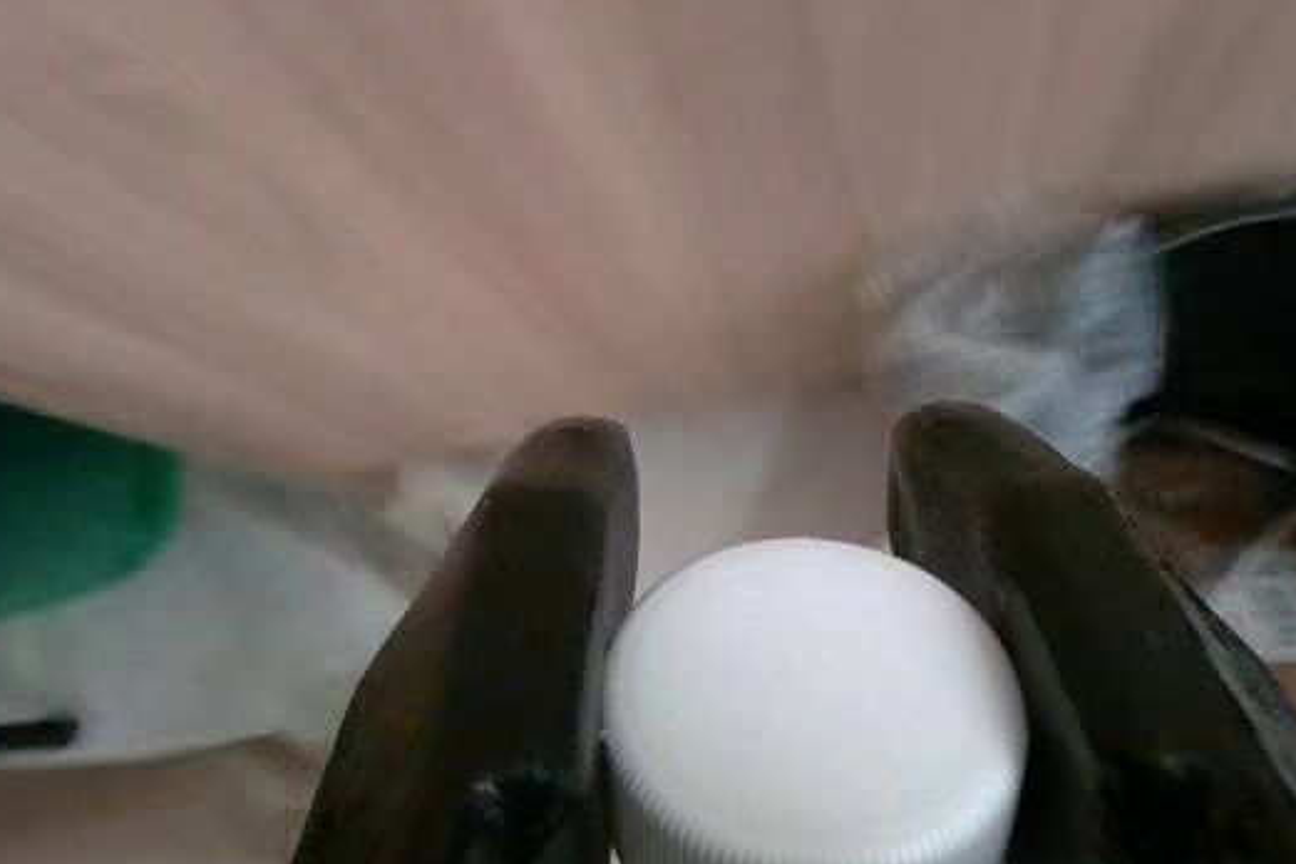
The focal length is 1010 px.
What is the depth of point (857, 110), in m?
0.330
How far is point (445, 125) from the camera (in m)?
0.288
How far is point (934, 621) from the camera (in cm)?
6.8
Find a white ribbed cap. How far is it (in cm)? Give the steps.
Location: (813, 746)
Opposite edges: (609, 753), (1026, 753)
Size in pixels = 1026 − 609 = 417 px
Physical size ≈ 2.6 cm
Distance = focal length × physical size ÷ size in pixels = 1010 × 2.6 ÷ 417 = 6.3 cm
